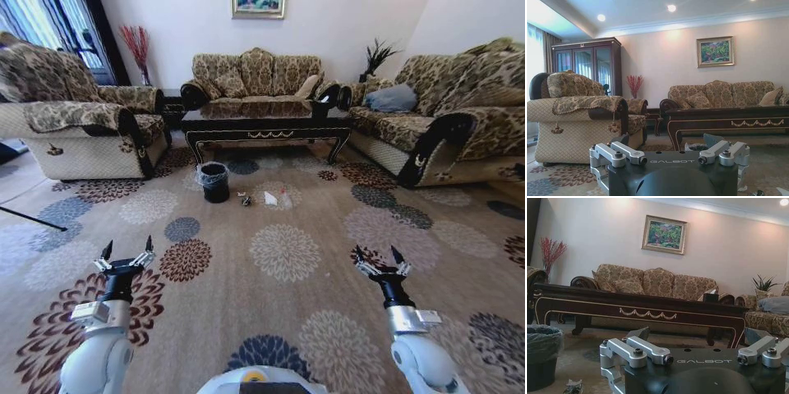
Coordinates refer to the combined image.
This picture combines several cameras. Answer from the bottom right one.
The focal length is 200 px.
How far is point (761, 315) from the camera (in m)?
2.047
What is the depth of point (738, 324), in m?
1.626
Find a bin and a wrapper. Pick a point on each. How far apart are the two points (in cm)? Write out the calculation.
Bin: pixel (541, 358), depth ≈ 90.4 cm
Wrapper: pixel (572, 389), depth ≈ 85.9 cm
Offset across the image ≈ 20.6 cm
Depth offset = 90.4 - 85.9 = 4.5 cm
Total distance = √(offset across the image² + depth offset²) = √(20.6² + 4.5²) = 21.1 cm
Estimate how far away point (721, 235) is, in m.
3.762
